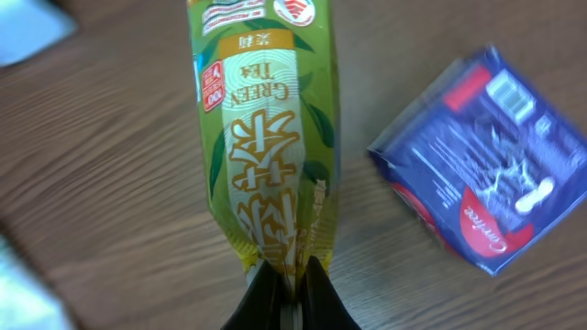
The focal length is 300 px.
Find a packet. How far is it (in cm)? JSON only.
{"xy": [478, 154], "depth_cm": 21.5}
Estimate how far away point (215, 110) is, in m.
0.095
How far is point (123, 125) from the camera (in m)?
0.298
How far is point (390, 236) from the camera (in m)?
0.282
